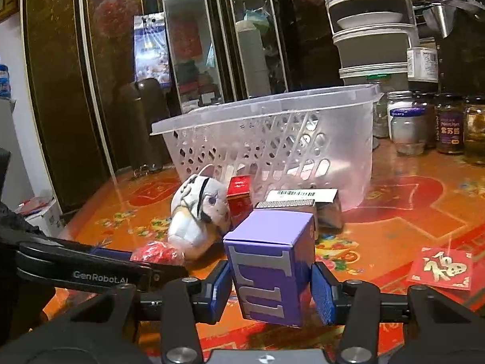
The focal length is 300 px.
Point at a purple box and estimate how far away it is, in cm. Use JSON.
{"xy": [271, 248], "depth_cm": 12.3}
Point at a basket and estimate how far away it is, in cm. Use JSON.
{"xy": [293, 140], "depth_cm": 29.5}
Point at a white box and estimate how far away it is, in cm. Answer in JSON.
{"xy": [47, 219], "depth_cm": 102.9}
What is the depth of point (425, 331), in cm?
6.1
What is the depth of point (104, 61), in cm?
106.0
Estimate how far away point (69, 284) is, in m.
0.132
